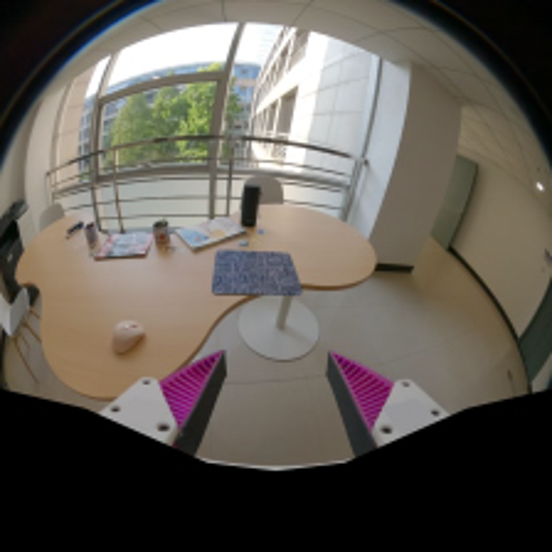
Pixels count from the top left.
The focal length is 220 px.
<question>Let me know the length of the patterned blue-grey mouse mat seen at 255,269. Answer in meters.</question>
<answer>Estimated 0.30 m.</answer>
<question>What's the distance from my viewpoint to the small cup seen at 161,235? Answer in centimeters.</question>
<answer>It's 81 cm away.</answer>
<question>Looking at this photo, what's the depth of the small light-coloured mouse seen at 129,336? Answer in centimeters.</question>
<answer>Close to 45 cm.</answer>
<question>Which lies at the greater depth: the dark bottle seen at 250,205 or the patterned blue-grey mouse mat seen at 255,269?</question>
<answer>That would be the dark bottle.</answer>
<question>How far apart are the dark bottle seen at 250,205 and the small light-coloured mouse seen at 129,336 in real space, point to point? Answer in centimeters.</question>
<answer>Close to 77 cm.</answer>
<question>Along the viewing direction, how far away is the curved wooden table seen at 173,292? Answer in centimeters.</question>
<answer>Approximately 64 cm.</answer>
